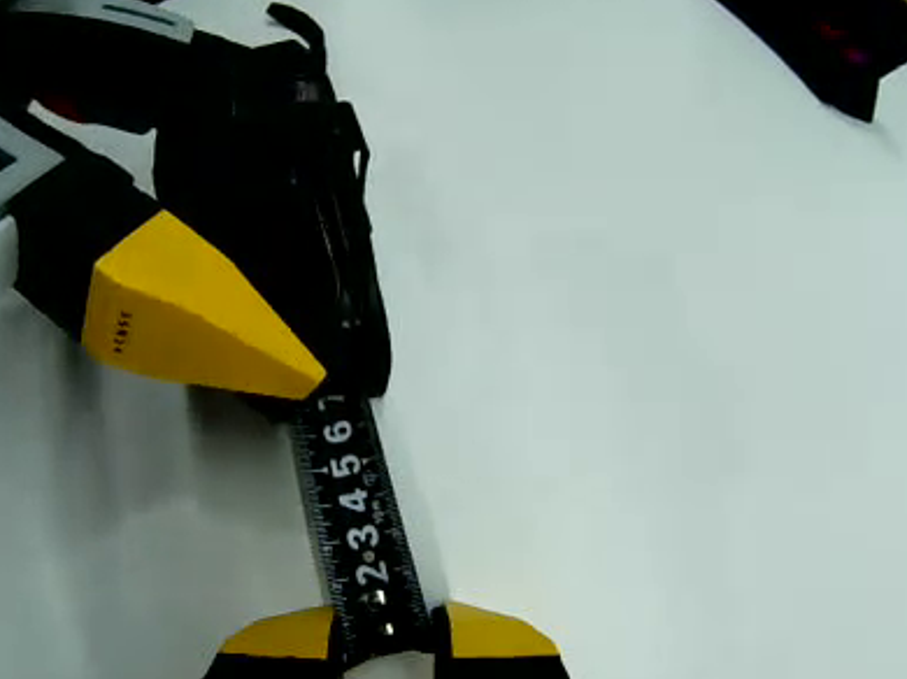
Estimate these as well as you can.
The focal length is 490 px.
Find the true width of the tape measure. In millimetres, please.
About 22mm
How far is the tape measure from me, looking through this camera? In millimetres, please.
About 110mm
